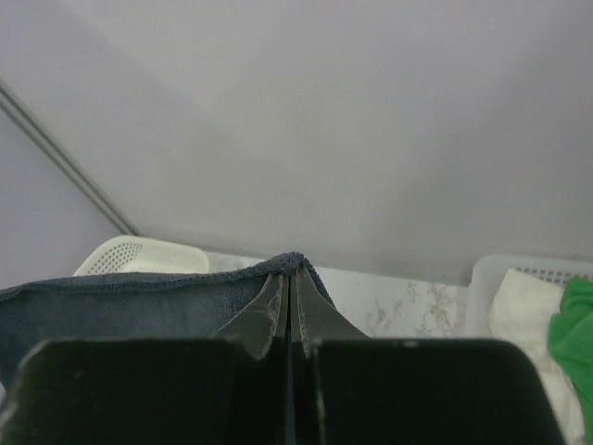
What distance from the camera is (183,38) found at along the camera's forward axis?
48.1 cm

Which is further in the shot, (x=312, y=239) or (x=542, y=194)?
(x=312, y=239)

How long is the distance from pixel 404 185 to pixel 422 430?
0.55m

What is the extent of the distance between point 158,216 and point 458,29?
2.439 ft

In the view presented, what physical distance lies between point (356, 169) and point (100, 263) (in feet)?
2.25

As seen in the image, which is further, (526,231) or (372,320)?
(372,320)

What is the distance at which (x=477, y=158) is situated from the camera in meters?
0.47

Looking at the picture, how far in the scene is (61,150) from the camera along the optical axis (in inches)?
31.00

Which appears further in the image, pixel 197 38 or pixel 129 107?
pixel 129 107

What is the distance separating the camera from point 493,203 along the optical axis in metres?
0.52

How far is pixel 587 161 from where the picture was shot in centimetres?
42.8

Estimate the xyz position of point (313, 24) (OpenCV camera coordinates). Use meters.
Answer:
(0.021, -0.227, 0.410)

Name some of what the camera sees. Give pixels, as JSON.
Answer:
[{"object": "navy cloth", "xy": [121, 300]}]

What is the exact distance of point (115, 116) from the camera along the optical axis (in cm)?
64.9

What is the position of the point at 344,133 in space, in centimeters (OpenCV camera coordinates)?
(7.0, -12.8, 51.4)

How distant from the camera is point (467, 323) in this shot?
513mm

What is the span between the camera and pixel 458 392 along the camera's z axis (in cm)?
3.1

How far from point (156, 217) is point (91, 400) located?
925 mm
